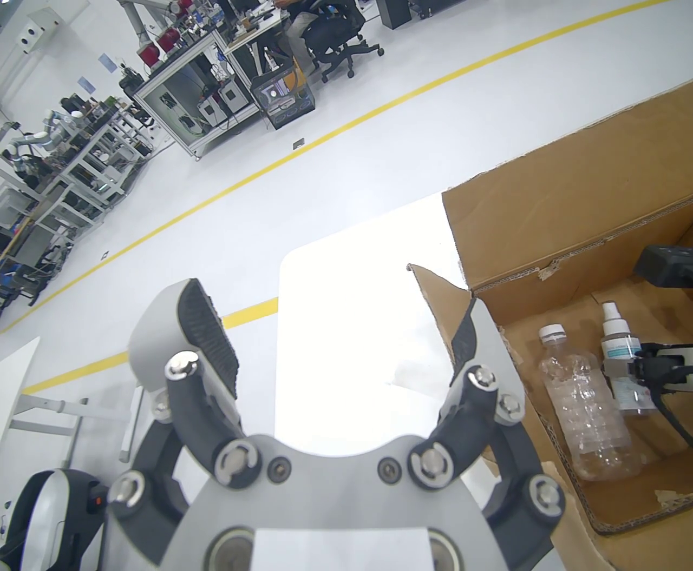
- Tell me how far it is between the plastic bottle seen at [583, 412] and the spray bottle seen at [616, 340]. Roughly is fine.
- The distance from the plastic bottle seen at [583, 412] to the spray bottle seen at [616, 340] is 0.1 m.
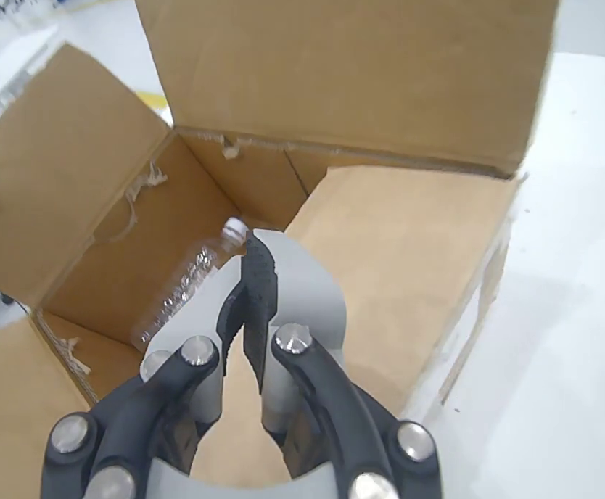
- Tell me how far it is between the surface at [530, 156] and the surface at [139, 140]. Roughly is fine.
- The distance from the surface at [530, 156] to the surface at [139, 140] is 0.4 m.
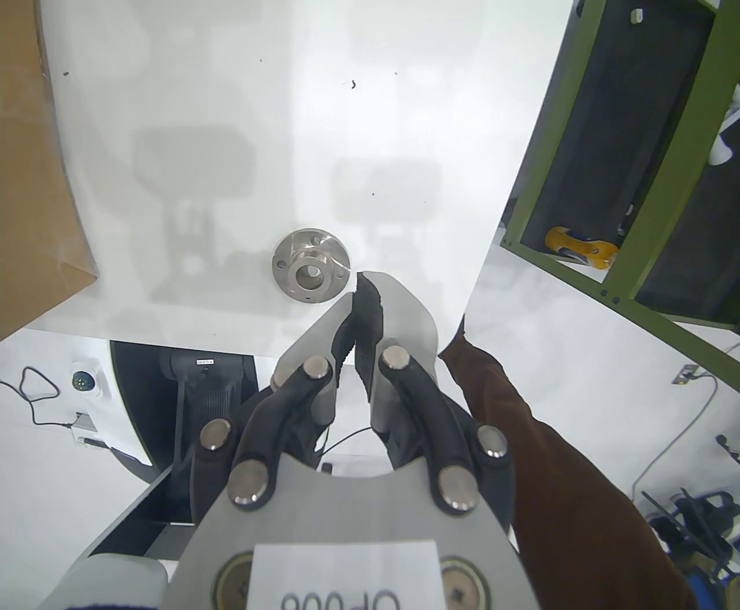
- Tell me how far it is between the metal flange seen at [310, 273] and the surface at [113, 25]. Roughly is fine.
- The distance from the metal flange seen at [310, 273] to the surface at [113, 25] is 0.2 m.
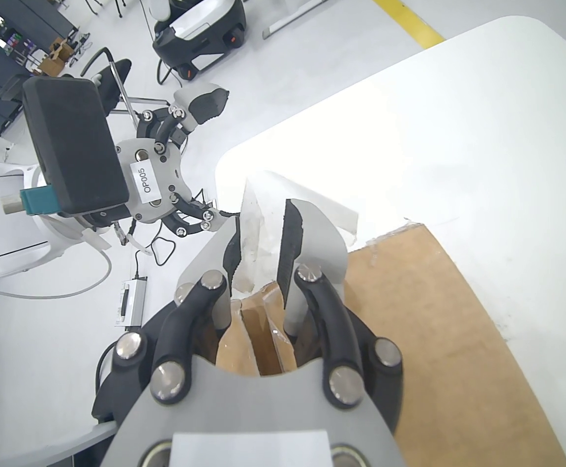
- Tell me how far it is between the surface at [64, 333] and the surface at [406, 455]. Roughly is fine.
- The distance from the surface at [64, 333] to the surface at [406, 455] is 2.1 m.
